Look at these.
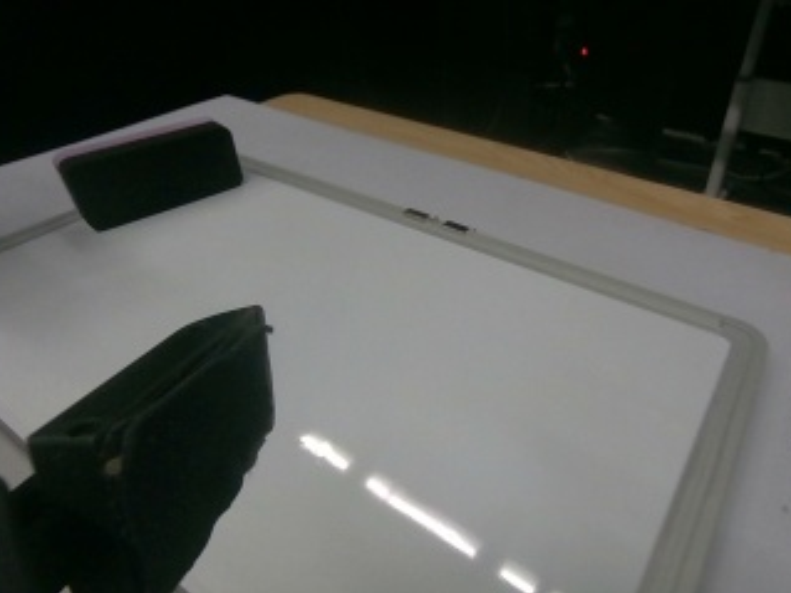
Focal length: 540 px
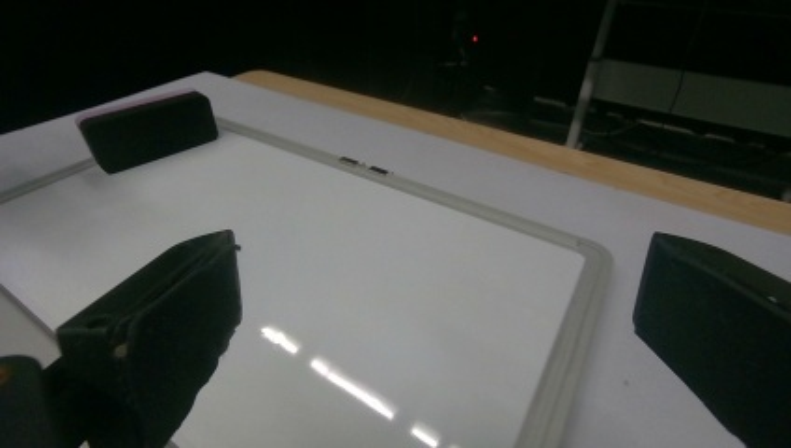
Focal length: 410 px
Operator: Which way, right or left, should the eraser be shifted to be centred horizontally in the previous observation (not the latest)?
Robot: right
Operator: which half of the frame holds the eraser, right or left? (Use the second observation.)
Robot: left
